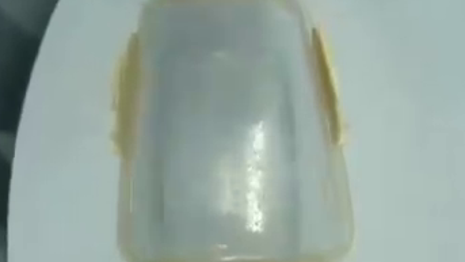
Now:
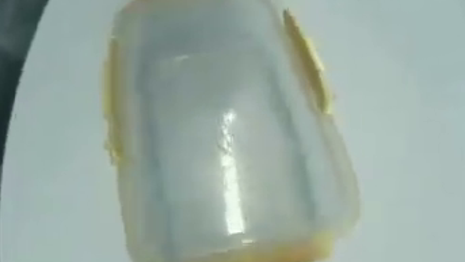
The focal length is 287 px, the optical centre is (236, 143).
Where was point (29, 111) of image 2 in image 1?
[44, 97]
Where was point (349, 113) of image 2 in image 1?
[357, 135]
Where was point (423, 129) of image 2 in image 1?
[424, 157]
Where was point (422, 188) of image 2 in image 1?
[414, 213]
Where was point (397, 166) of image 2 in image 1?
[395, 190]
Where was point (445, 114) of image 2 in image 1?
[446, 145]
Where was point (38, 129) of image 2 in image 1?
[53, 117]
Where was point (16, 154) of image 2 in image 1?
[30, 140]
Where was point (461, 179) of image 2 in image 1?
[451, 208]
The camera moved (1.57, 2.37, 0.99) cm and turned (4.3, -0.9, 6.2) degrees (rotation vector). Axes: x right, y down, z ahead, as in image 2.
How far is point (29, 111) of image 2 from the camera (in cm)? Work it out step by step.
In image 1: (44, 97)
Lens distortion: too large to triangulate
Estimated depth ≈ 21.8 cm
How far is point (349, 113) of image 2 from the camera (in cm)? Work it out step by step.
In image 1: (357, 135)
Lens distortion: too large to triangulate
Estimated depth ≈ 22.1 cm
